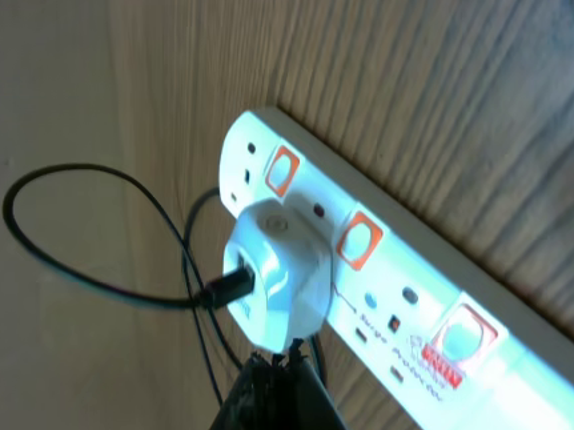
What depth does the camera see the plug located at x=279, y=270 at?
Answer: Measured from the camera, the plug located at x=279, y=270 is 17.6 cm away.
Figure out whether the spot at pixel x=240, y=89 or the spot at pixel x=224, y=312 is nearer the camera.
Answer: Of the two, the spot at pixel x=224, y=312 and the spot at pixel x=240, y=89, the one nearest the camera is the spot at pixel x=240, y=89.
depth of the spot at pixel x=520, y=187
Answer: The spot at pixel x=520, y=187 lies at roughly 14.6 cm from the camera.
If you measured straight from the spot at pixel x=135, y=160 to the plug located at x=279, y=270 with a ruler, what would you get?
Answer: The plug located at x=279, y=270 lies at a distance from the spot at pixel x=135, y=160 of about 34.6 cm.
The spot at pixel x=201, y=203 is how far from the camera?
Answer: The spot at pixel x=201, y=203 appears at a camera distance of 35.9 cm.
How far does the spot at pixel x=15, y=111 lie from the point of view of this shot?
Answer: From the lens, the spot at pixel x=15, y=111 is about 41.7 cm away.
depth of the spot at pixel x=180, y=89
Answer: Seen from the camera, the spot at pixel x=180, y=89 lies at a depth of 33.3 cm.
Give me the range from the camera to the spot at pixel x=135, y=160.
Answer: The z-distance from the camera to the spot at pixel x=135, y=160 is 47.1 cm.
